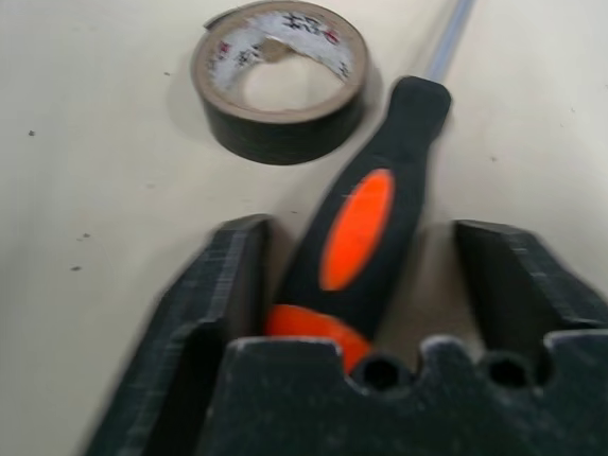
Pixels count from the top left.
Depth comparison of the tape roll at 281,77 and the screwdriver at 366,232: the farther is the tape roll.
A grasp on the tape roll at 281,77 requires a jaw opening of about 0.04m.
